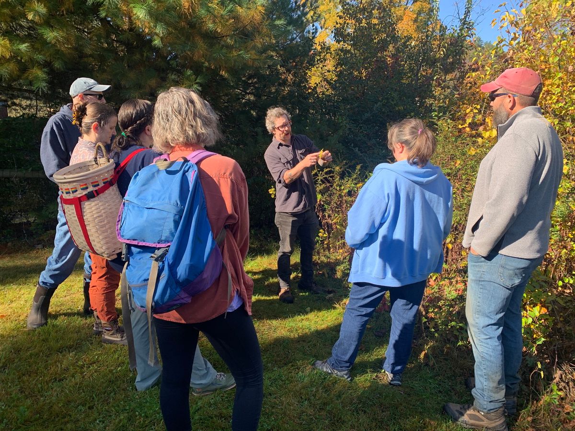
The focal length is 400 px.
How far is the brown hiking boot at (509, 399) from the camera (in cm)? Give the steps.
Endpoints: (465, 384), (516, 406)
Physical size ≈ 35.5 cm
Size in pixels = √((516 - 465)² + (406 - 384)²) = 56 px
Depth = focal length · physical size / size in pixels = 400 · 35.5 / 56 = 253.6 cm
